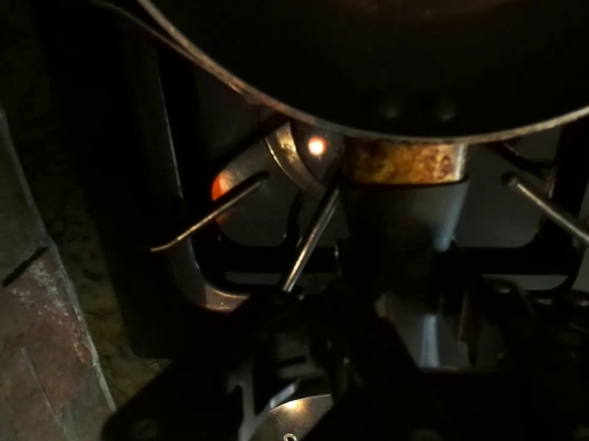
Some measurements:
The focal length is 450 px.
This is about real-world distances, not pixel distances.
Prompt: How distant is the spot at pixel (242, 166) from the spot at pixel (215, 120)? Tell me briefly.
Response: Roughly 30 millimetres.

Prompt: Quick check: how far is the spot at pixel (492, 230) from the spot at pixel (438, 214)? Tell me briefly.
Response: I'd say 159 millimetres.

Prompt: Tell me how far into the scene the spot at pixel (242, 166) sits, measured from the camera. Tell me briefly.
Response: That's 269 millimetres.

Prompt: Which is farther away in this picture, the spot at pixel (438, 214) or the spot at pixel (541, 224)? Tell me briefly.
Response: The spot at pixel (541, 224) is further.

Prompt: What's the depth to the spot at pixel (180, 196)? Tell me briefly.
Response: 220 millimetres, roughly.

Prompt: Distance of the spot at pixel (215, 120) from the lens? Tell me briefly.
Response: It's 257 millimetres away.

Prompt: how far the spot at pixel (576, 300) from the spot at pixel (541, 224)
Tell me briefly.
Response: It's about 173 millimetres.

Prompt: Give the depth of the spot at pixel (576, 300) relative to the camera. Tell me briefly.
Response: It's roughly 116 millimetres from the lens.

